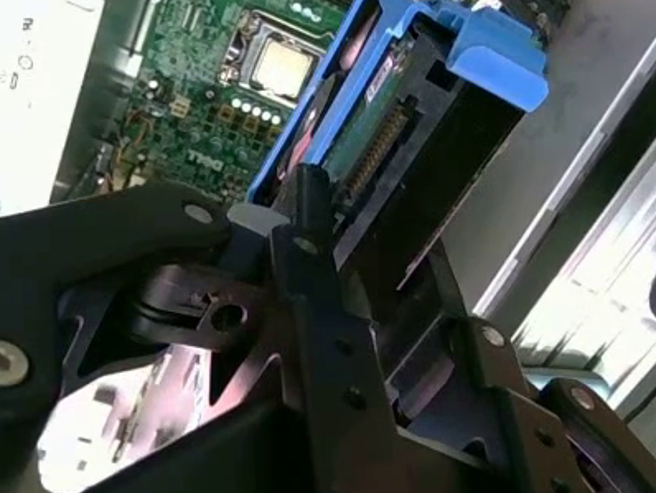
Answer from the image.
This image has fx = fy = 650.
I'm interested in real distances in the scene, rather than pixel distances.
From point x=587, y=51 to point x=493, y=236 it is 122 mm.
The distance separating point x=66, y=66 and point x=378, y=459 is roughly 276 mm.
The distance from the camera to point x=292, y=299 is 97 mm.
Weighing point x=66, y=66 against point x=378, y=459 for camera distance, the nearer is point x=378, y=459.
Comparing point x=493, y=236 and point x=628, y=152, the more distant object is point x=493, y=236.
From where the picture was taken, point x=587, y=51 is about 392 mm away.
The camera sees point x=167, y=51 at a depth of 434 mm.
